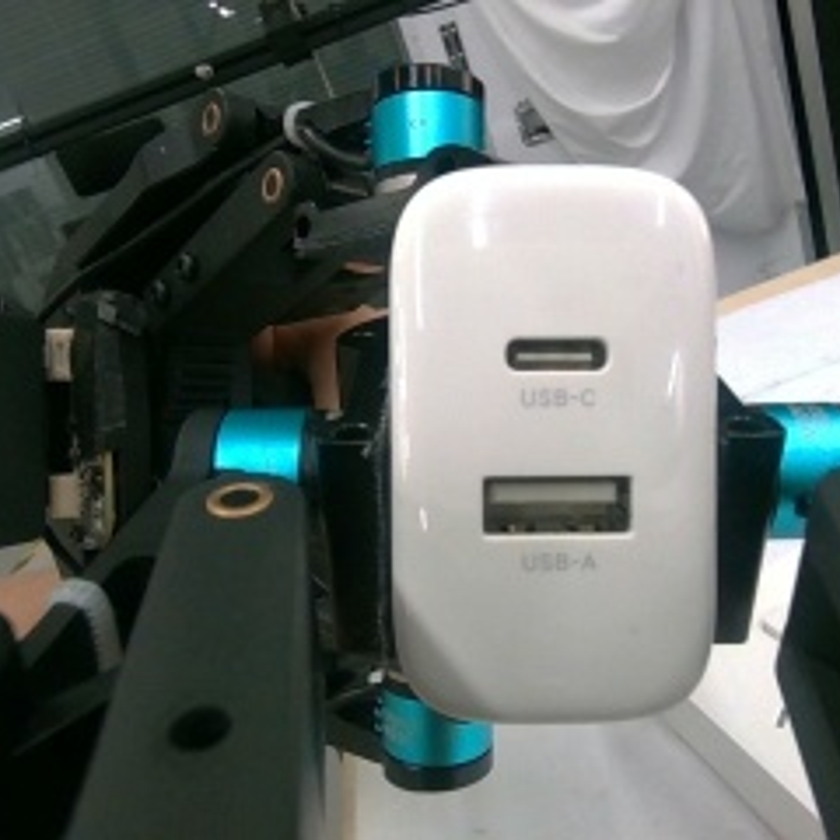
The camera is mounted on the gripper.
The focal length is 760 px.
Lengthwise, the charger comes in at around 2 inches.
